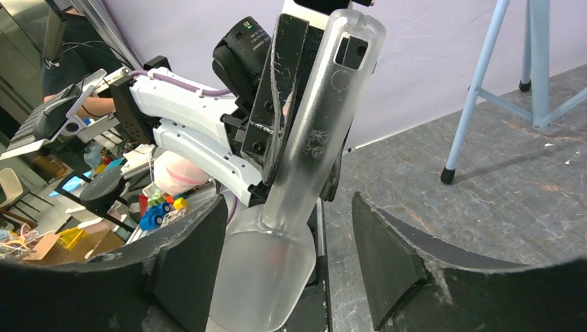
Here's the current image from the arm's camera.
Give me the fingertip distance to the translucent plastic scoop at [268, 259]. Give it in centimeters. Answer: approx. 3.9 centimeters
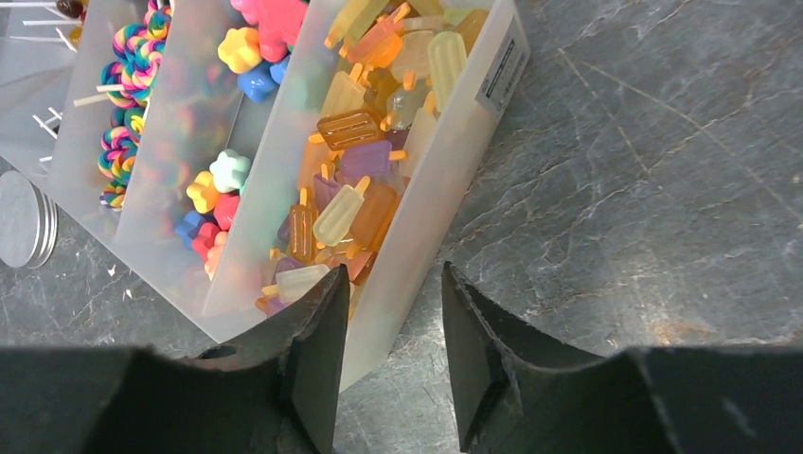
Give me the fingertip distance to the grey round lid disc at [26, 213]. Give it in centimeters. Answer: approx. 35.6 centimeters
